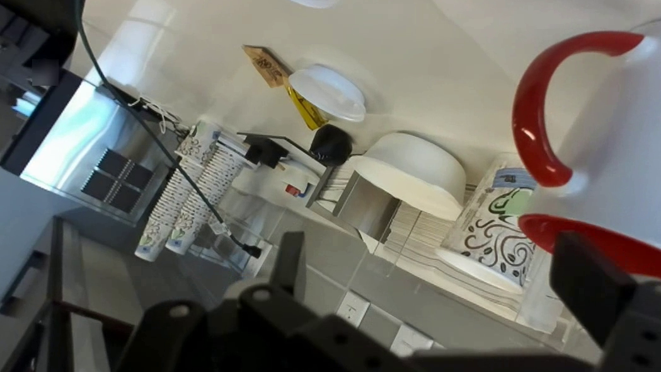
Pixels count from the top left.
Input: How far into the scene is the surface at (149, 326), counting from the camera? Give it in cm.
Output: 10.2 cm.
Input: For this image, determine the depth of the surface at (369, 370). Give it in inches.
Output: Roughly 3.2 in.
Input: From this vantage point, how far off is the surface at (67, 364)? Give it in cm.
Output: Depth: 95.1 cm.
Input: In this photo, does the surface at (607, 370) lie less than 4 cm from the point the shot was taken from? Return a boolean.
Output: false
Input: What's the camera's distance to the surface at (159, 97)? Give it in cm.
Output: It's 137.9 cm away.
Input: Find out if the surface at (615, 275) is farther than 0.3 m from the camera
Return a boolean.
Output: false
